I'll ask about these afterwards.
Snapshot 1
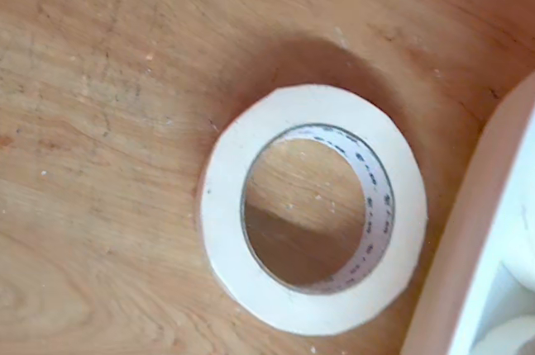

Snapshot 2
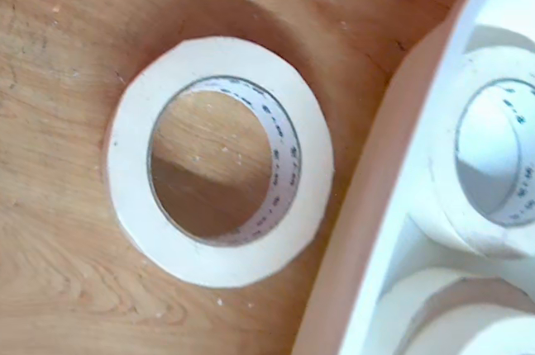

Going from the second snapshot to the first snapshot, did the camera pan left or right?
left
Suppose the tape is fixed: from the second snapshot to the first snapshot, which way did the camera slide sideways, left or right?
left
